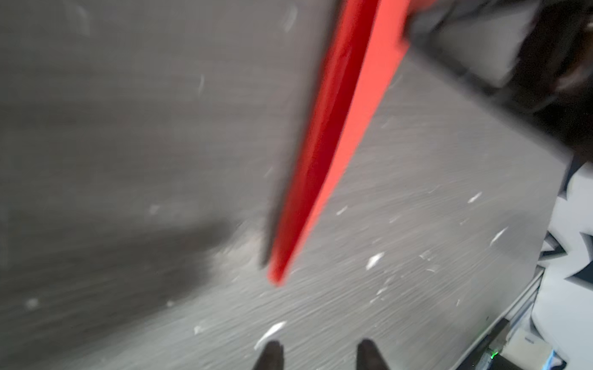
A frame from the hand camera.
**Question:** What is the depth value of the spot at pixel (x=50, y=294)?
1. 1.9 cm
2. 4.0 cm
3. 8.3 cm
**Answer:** 3. 8.3 cm

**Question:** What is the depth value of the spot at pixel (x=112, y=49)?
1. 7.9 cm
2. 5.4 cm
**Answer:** 1. 7.9 cm

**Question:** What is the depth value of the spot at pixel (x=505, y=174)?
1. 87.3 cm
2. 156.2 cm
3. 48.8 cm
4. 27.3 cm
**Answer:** 4. 27.3 cm

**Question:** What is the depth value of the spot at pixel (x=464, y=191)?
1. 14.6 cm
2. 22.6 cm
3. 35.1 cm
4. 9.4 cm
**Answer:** 2. 22.6 cm

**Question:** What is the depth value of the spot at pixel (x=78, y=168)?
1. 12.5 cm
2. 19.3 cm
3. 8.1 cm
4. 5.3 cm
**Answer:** 3. 8.1 cm

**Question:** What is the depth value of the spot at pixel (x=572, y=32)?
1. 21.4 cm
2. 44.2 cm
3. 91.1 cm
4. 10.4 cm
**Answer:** 4. 10.4 cm

